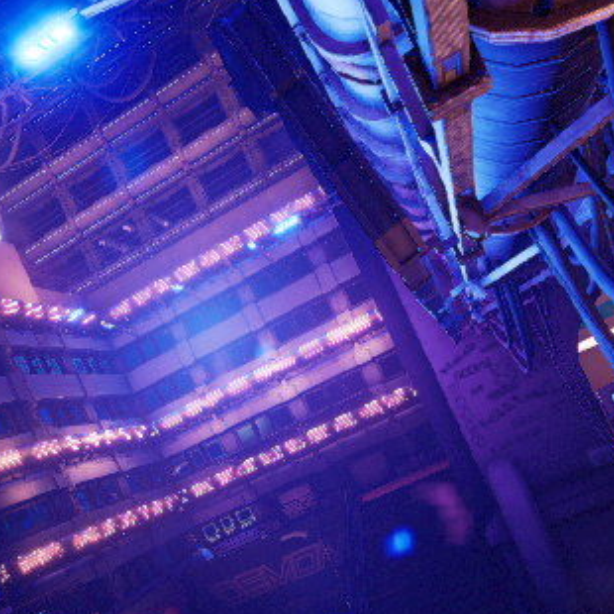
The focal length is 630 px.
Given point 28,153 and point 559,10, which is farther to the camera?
point 28,153

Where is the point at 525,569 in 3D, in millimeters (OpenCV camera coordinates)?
(7840, 9391, 21069)

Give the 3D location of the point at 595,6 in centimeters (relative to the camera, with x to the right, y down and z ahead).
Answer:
(148, -148, 359)

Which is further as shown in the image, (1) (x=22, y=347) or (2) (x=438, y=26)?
(1) (x=22, y=347)

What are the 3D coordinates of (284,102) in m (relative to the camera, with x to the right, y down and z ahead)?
(-0.21, -1.87, 6.61)

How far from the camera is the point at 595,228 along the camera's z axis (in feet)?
26.2

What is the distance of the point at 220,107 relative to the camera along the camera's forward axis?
4980 centimetres

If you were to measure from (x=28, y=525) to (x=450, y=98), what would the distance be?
30.8 meters

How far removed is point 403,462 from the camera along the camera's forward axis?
3560 cm

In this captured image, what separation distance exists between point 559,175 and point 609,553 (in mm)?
17633

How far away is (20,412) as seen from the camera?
102 feet

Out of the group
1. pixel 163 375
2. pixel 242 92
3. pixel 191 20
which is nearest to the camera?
pixel 242 92

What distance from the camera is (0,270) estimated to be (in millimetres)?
36444

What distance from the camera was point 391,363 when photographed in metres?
37.3

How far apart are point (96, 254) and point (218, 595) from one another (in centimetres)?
2895

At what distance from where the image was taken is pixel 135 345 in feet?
136

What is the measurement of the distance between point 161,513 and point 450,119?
35792 mm

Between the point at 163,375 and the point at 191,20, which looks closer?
the point at 163,375

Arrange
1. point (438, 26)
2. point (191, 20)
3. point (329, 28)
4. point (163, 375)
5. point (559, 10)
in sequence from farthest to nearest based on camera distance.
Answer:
point (191, 20) > point (163, 375) > point (329, 28) > point (559, 10) > point (438, 26)

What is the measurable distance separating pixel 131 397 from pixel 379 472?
655 inches

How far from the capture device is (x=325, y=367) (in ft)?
124

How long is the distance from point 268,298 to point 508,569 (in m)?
21.5

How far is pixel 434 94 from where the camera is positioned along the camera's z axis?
374 centimetres
